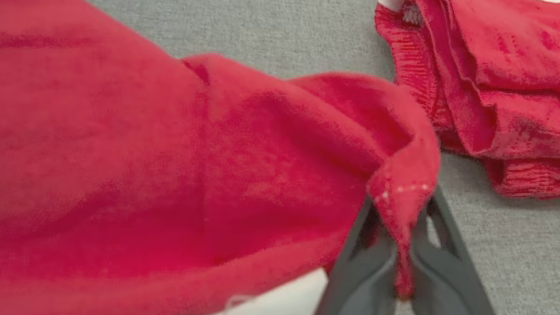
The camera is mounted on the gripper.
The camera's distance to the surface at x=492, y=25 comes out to 161 millimetres.
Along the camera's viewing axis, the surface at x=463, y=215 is 168 millimetres out.
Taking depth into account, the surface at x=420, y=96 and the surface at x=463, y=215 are 50 millimetres apart.
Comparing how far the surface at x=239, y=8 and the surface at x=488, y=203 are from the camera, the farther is the surface at x=239, y=8.
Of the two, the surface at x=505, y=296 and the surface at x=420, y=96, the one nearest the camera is the surface at x=505, y=296.
